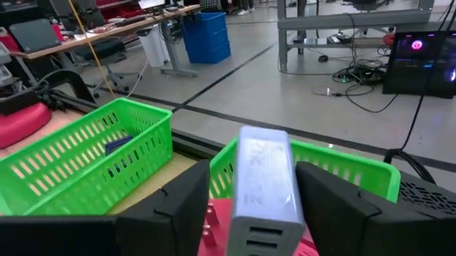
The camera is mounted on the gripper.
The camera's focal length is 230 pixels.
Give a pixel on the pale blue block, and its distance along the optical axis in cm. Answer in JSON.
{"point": [263, 180], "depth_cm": 8.6}
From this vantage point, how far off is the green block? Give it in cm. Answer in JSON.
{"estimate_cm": null}
